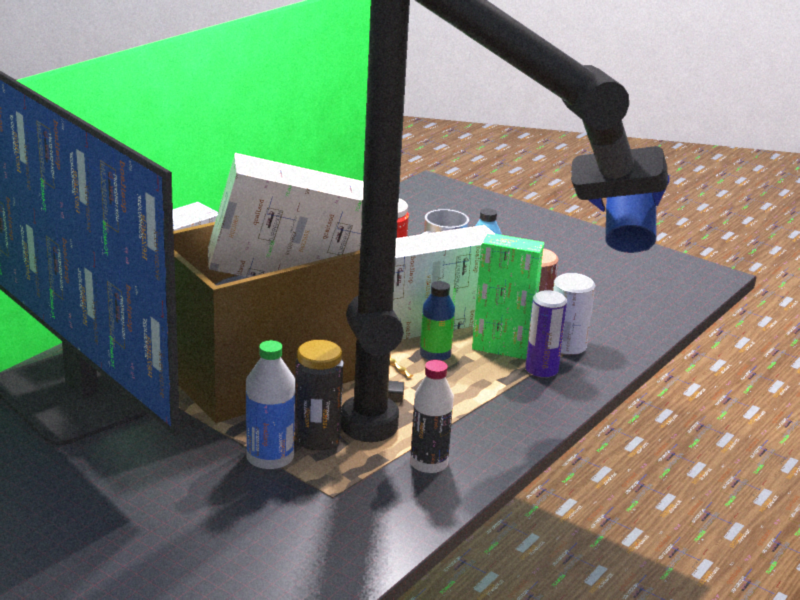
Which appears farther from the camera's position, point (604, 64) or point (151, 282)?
point (604, 64)

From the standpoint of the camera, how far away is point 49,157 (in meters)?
1.743

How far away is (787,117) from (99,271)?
3.601m

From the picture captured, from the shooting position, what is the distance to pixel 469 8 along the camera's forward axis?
1.577m

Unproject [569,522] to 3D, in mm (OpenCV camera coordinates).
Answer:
(360, 473, 2733)

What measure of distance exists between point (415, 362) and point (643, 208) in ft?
1.526

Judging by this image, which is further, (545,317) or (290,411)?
(545,317)

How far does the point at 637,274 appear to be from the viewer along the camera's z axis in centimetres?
239.8

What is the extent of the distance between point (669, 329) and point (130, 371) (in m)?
0.958

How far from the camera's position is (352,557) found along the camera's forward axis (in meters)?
1.629

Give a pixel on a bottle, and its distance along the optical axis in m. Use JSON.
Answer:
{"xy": [270, 410], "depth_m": 1.741}

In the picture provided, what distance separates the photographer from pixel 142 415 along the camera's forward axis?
6.184 feet

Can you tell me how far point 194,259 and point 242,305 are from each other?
0.633 ft

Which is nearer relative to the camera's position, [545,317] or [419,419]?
[419,419]

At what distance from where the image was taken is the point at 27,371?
196.3 cm

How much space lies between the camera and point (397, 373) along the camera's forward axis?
6.664 feet

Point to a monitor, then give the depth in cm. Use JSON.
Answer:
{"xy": [86, 271], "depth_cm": 175.2}

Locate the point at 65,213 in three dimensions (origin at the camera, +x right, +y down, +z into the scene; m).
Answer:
(-0.456, -0.118, 1.753)

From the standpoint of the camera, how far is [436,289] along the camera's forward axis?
2.025 metres
